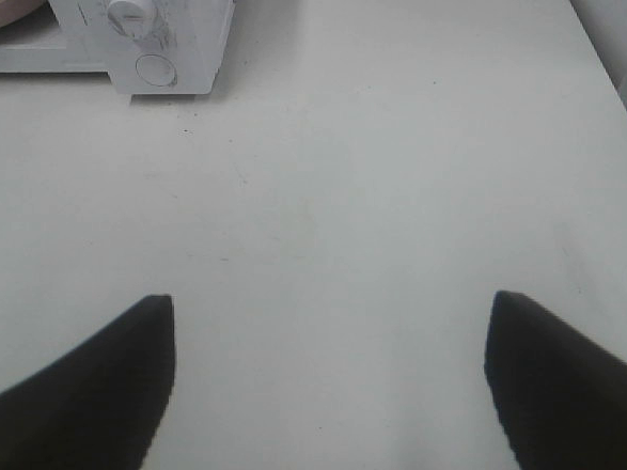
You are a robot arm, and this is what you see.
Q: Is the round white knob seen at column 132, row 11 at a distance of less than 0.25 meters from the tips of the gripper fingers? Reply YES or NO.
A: NO.
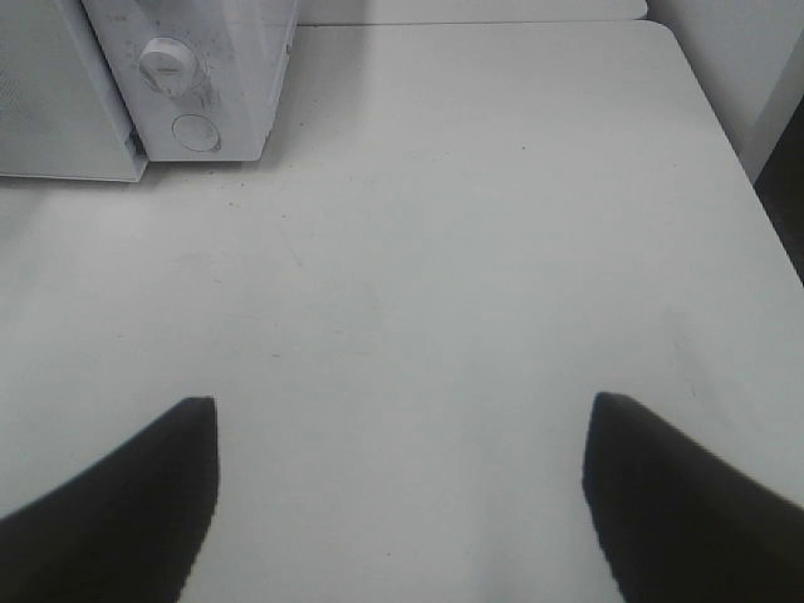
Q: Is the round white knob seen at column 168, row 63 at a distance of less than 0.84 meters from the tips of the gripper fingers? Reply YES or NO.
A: YES.
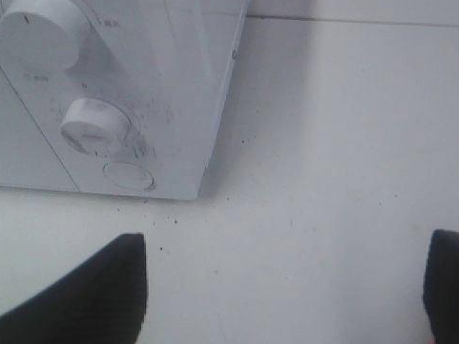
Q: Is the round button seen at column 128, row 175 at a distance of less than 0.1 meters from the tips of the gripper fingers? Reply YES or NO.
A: NO.
